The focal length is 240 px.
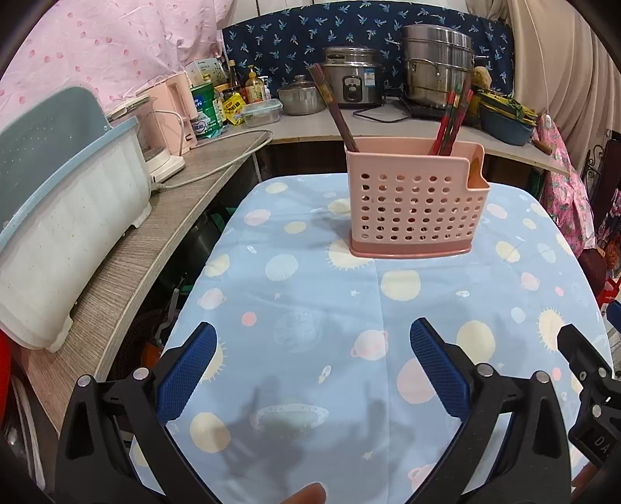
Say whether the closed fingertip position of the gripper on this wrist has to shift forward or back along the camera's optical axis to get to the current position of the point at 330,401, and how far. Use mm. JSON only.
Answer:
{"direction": "forward", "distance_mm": 67}

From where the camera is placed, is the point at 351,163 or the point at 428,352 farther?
the point at 351,163

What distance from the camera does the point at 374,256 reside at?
31.6 cm

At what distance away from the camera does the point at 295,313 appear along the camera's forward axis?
10.79 inches

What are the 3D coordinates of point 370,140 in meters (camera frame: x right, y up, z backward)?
(0.072, 0.138, -0.267)

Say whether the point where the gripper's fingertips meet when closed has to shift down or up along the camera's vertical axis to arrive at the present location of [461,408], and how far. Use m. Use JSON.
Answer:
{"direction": "down", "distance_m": 0.018}

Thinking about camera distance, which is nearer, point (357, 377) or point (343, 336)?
point (357, 377)

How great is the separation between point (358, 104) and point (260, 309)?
32.93 inches

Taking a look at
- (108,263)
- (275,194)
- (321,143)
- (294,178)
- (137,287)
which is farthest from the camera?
(321,143)

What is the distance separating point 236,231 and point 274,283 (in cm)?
14.1

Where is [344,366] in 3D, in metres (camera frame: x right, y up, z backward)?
(0.034, -0.117, -0.221)

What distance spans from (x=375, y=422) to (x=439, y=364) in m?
0.151

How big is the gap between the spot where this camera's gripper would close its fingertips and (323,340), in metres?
0.131

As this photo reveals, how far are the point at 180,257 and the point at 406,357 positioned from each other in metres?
0.555

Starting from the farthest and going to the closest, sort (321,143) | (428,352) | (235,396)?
(321,143) > (235,396) > (428,352)

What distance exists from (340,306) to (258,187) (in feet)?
1.146

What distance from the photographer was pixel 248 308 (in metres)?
0.286

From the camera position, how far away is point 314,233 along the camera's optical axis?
368 millimetres

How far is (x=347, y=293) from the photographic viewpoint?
11.22 inches

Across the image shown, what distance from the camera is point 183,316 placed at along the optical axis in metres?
0.288

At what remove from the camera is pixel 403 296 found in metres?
0.268

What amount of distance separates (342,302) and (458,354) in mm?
204

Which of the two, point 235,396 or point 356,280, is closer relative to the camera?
point 235,396

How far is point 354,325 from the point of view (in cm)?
25.3

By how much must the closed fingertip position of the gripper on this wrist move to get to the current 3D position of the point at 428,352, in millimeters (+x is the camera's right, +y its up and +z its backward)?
(51, -9, 42)

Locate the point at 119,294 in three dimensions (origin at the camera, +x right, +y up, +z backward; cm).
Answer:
(-25.6, -5.7, -23.9)

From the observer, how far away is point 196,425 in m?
0.182
